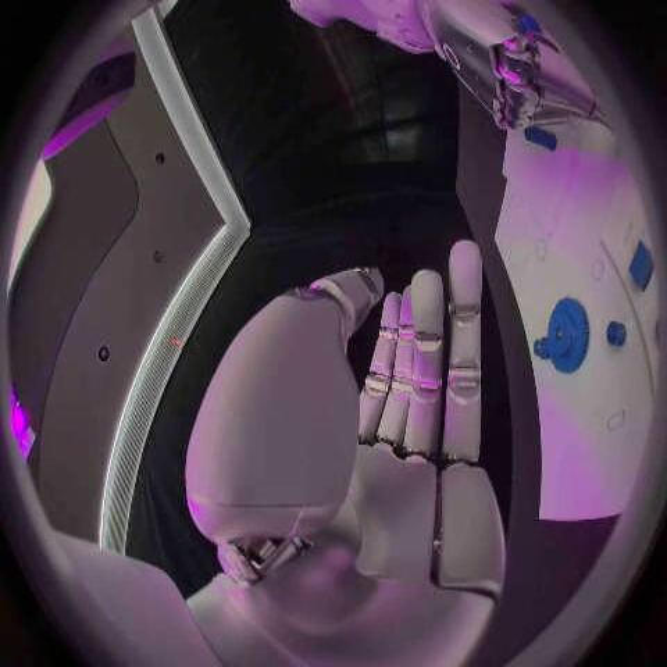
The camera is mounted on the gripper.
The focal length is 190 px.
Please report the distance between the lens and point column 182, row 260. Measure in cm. 102 centimeters
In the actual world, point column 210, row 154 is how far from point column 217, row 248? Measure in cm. 65 centimeters
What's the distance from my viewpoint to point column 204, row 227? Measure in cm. 112 centimeters
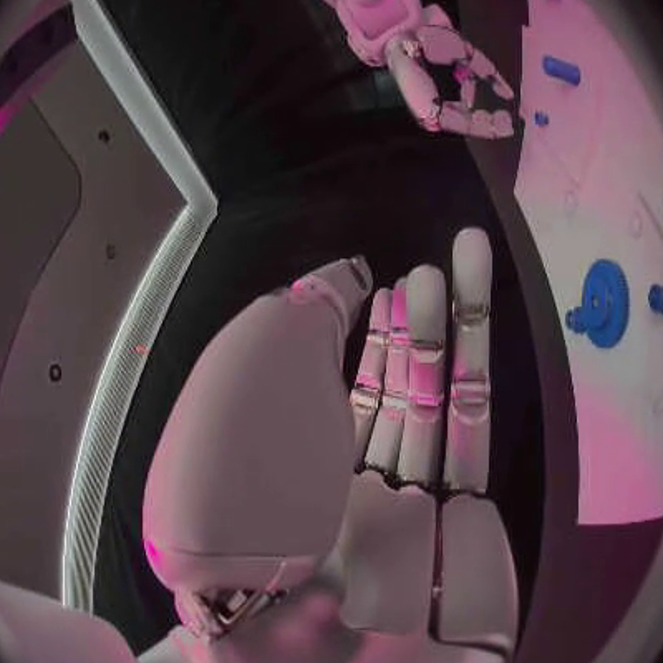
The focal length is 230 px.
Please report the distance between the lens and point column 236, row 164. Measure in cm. 115 centimeters
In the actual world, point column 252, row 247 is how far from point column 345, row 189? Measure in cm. 46 centimeters
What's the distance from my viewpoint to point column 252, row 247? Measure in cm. 96 centimeters
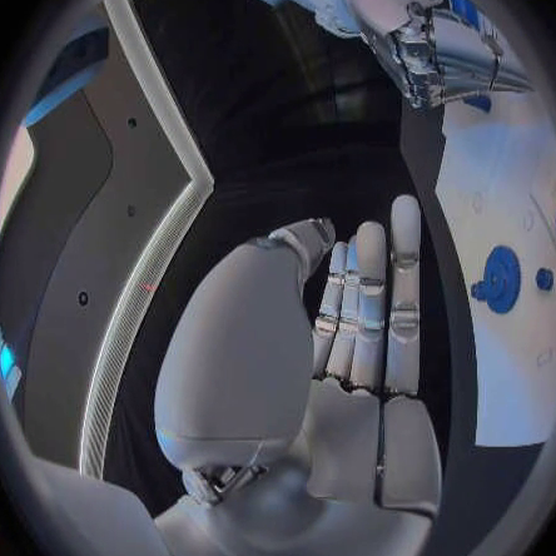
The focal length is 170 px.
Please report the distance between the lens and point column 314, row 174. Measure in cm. 81 centimeters
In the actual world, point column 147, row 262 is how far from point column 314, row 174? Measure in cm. 126 centimeters
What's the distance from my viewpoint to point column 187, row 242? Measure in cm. 122 centimeters
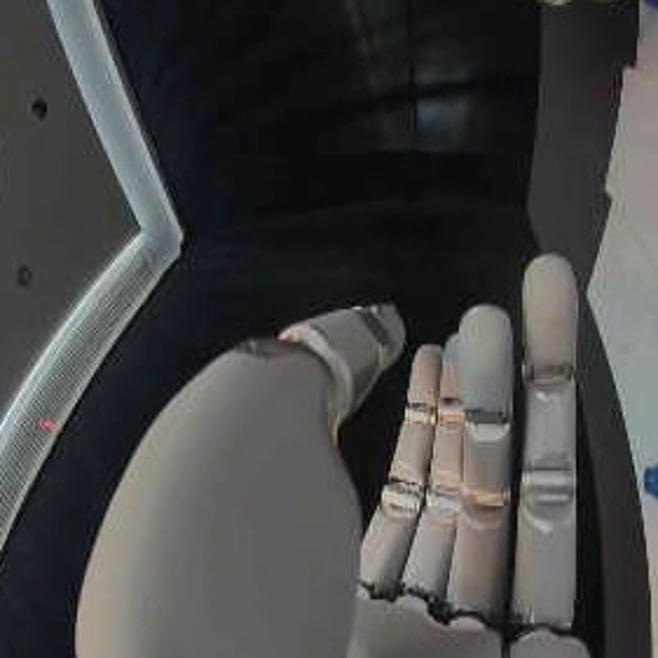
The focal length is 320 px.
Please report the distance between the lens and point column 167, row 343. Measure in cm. 104 centimeters
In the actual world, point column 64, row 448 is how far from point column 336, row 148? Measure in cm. 131 centimeters
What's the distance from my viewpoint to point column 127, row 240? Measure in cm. 131 centimeters
